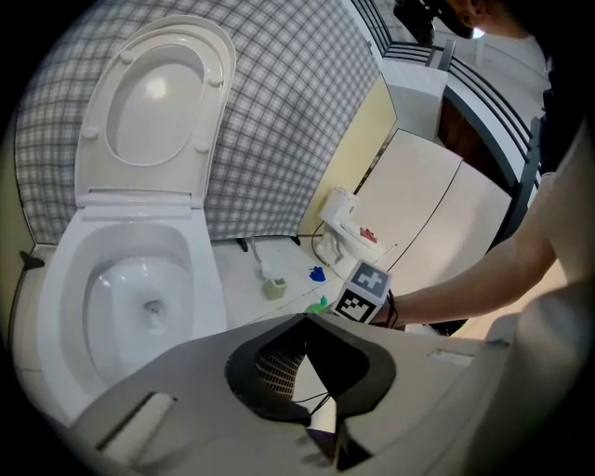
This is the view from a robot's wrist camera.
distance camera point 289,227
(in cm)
Approx. 127.6 cm

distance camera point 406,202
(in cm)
Approx. 132.8 cm

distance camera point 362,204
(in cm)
Approx. 163.4 cm

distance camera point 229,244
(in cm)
Approx. 93.2 cm

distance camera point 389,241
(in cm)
Approx. 145.3 cm

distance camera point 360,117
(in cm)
Approx. 89.1 cm

